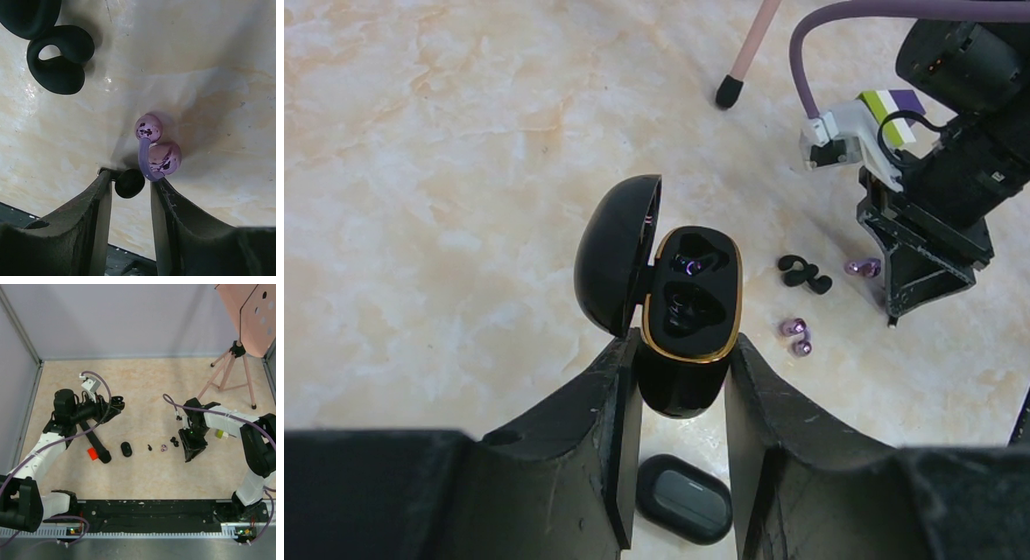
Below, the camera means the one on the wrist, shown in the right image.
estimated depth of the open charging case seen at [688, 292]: 12 centimeters
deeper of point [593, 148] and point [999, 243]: point [999, 243]
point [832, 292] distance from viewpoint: 42 centimeters
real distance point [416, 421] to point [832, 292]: 32 centimeters
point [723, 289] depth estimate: 12 centimeters
